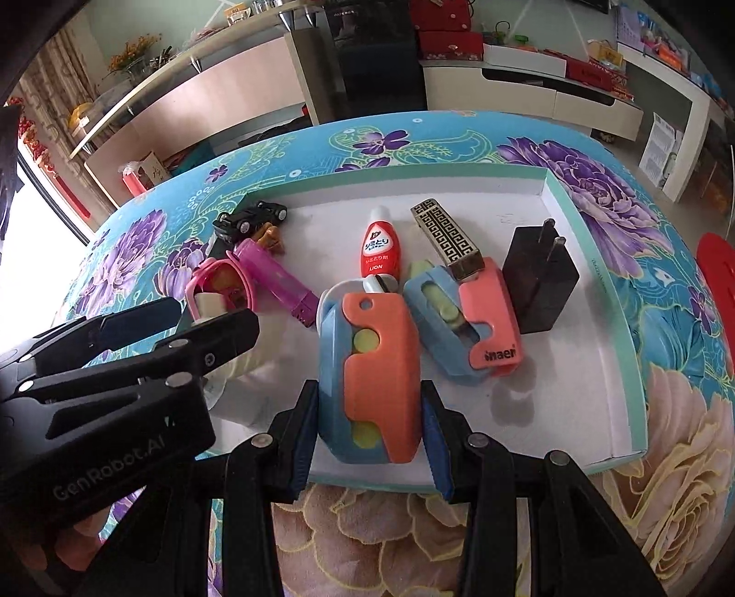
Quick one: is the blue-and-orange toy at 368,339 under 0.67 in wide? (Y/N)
N

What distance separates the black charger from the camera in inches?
Around 4.6 in.

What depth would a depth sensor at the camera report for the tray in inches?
Roughly 5.0 in.

